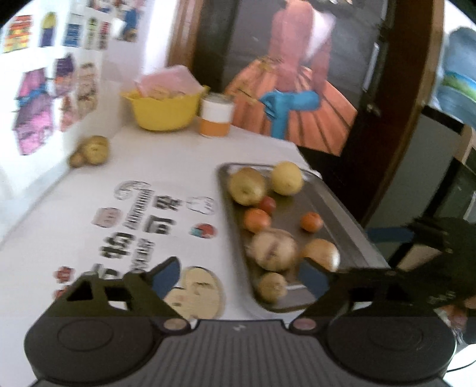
Tell me: right or left, which way does the printed cloth at (x=89, y=208) have to move to be centred across the width of the photo?
a. right
b. left
Answer:
a
In the image, to move the printed cloth at (x=89, y=208) to the small brown fruit at (x=271, y=286), is the direction down or up?
a. up
b. down
Answer:
b
With fingers that open to 10 millimetres, is the small brown fruit at (x=271, y=286) too wide for the gripper to close around it?
a. No
b. Yes
Answer:
b
To place the small brown fruit at (x=271, y=286) at the printed cloth at (x=89, y=208), which direction across the image would it travel, left or right?
a. right
b. left
Answer:
b
